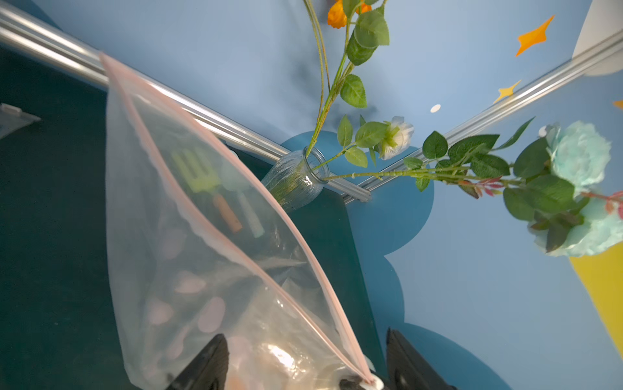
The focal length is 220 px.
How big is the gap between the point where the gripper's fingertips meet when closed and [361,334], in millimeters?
636

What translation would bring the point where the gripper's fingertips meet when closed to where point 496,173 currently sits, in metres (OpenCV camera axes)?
(0.235, -0.091, 0.175)

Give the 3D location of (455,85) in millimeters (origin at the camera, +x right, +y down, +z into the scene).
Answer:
(345, -267, 507)

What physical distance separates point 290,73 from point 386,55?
7.24 inches

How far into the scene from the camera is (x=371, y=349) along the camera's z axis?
650 mm

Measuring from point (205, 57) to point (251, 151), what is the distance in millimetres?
198

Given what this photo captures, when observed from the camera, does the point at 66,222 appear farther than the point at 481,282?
No

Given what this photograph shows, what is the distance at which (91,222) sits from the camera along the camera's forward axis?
0.289 metres

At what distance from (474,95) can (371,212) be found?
42.2cm

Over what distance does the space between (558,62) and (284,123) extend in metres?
0.646

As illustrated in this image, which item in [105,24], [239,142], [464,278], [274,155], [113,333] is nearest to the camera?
[113,333]

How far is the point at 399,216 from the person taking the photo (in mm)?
745

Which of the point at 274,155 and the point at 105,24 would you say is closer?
the point at 105,24

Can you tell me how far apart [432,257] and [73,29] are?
877 mm

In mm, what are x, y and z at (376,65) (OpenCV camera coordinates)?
(135, -258, 421)

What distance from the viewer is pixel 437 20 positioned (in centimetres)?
36.7

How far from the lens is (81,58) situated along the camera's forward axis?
291mm

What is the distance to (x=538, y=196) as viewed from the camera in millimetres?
249

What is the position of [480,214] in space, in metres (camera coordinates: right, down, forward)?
(0.492, 0.017, 0.618)

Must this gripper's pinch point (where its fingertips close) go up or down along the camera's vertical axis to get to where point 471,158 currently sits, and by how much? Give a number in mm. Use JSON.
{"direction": "up", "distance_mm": 113}

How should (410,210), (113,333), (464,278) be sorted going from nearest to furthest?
(113,333) < (464,278) < (410,210)

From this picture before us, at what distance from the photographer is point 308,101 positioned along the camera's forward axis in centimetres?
47.7

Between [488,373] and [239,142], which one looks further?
[488,373]

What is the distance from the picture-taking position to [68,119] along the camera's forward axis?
1.008ft

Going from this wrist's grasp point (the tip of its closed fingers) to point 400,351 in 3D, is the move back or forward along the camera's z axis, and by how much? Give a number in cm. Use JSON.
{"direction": "back", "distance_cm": 1.8}

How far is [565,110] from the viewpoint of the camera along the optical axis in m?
0.530

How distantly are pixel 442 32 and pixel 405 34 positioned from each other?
7.1 cm
